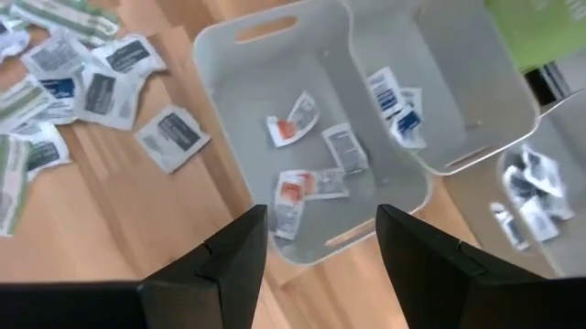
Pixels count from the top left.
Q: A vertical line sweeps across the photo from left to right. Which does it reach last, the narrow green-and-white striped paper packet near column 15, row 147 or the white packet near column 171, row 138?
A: the white packet
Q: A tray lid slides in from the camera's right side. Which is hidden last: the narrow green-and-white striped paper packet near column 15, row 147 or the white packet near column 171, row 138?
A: the narrow green-and-white striped paper packet
